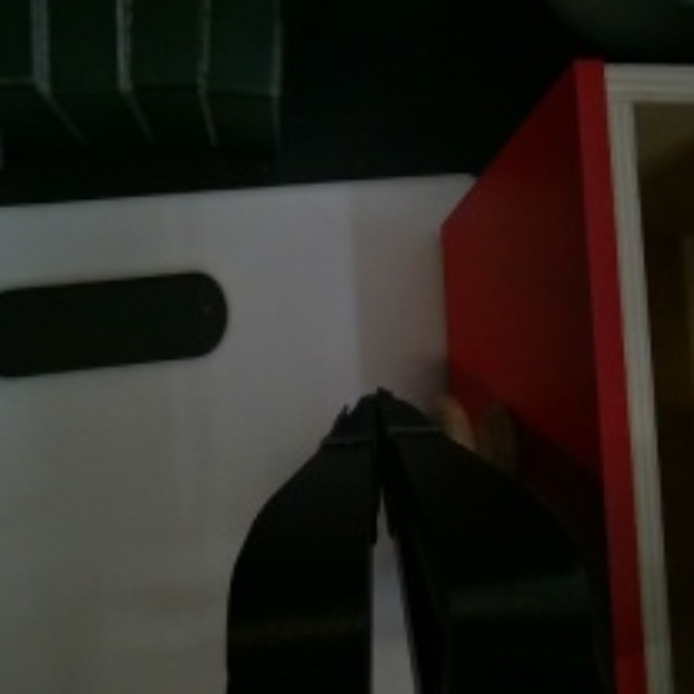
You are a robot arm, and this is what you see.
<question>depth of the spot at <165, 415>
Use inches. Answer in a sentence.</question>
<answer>The camera sees the spot at <165, 415> at a depth of 6.9 in.</answer>
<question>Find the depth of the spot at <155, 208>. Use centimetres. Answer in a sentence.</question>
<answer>The spot at <155, 208> has a depth from the camera of 17.7 cm.</answer>
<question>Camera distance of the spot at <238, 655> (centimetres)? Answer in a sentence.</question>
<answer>The spot at <238, 655> lies at roughly 7.0 cm from the camera.</answer>
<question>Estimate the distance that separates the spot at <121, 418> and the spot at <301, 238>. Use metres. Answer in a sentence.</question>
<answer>The distance separating the spot at <121, 418> and the spot at <301, 238> is roughly 0.076 m.</answer>
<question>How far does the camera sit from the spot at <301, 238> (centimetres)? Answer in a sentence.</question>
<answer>The distance between the lens and the spot at <301, 238> is 18.4 cm.</answer>
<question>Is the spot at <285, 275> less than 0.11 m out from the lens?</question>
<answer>nope</answer>
